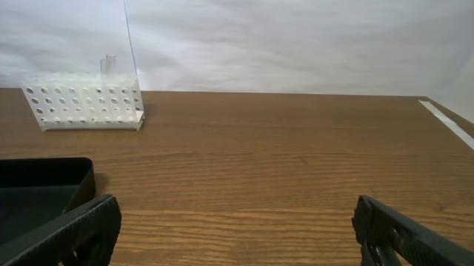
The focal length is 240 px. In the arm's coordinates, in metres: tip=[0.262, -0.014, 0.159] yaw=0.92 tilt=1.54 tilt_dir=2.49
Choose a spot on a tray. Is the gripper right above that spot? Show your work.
Tray: pixel (44, 181)
Spot straight below the gripper: below the picture
Offset right in the picture: about -0.259 m
Offset up in the picture: about 0.176 m
Picture right, in the arm's axes = (cos(yaw), sin(yaw)) = (cos(0.92), sin(0.92)) = (0.606, 0.796)
Picture up, in the arm's axes = (-sin(yaw), cos(yaw)) = (-0.796, 0.606)
Move = offset right * picture right + offset up * picture up = -0.259 * (0.606, 0.796) + 0.176 * (-0.796, 0.606) = (-0.297, -0.100) m
Target = tip + move = (0.262, -0.014) + (-0.297, -0.100) = (-0.035, -0.114) m
Length of the move = sqrt((-0.297)^2 + (-0.100)^2) = 0.313 m
Lined up (within 0.02 m)? 0.313 >= 0.02, so no
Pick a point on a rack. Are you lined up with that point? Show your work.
Rack: pixel (84, 103)
Spot straight below the gripper: below the picture
Offset right in the picture: about -0.275 m
Offset up in the picture: about 0.327 m
Picture right, in the arm's axes = (cos(yaw), sin(yaw)) = (cos(0.92), sin(0.92)) = (0.606, 0.796)
Picture up, in the arm's axes = (-sin(yaw), cos(yaw)) = (-0.796, 0.606)
Move = offset right * picture right + offset up * picture up = -0.275 * (0.606, 0.796) + 0.327 * (-0.796, 0.606) = (-0.427, -0.021) m
Target = tip + move = (0.262, -0.014) + (-0.427, -0.021) = (-0.165, -0.035) m
Length of the move = sqrt((-0.427)^2 + (-0.021)^2) = 0.428 m
Lined up (within 0.02 m)? 0.428 >= 0.02, so no
